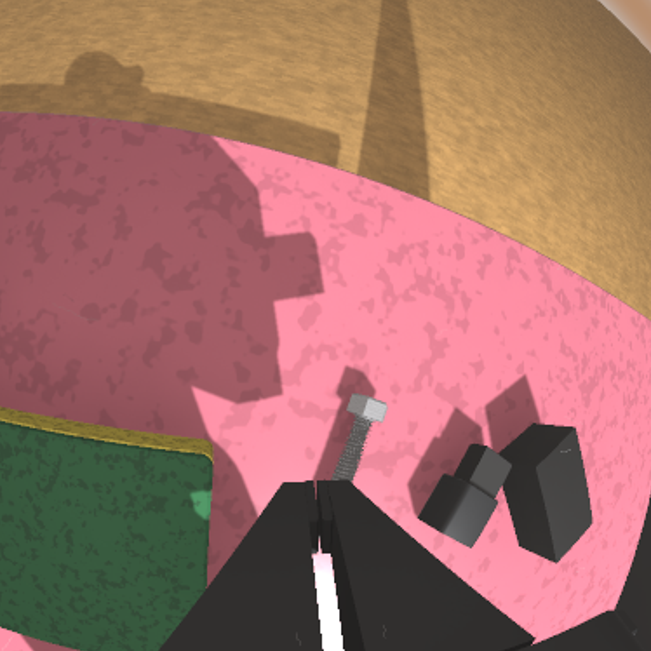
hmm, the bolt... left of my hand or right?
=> right
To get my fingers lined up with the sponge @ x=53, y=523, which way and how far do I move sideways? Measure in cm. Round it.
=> left by 7 centimeters
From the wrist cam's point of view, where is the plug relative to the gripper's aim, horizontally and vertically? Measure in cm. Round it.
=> right by 6 centimeters, then down by 2 centimeters
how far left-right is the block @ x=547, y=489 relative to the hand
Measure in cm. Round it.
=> right by 10 centimeters
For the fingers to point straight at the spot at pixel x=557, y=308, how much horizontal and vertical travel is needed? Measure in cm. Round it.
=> right by 13 centimeters, then up by 4 centimeters
